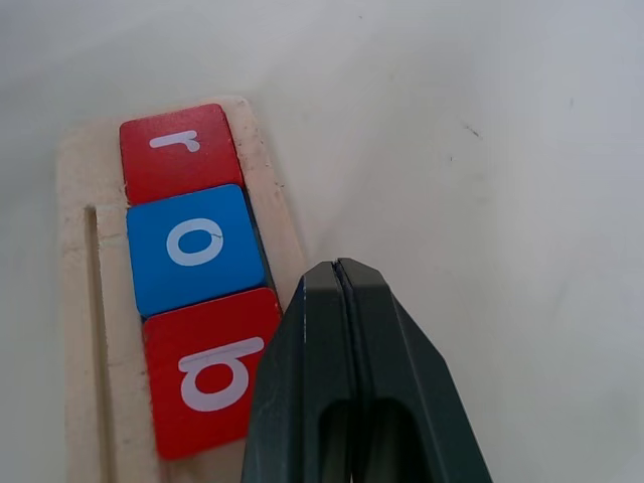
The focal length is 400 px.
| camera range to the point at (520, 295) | 0.111 m |
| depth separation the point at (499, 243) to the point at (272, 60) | 0.025 m |
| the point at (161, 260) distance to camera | 0.099 m |
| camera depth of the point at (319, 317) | 0.068 m |
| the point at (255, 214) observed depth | 0.110 m |
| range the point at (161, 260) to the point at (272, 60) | 0.085 m |
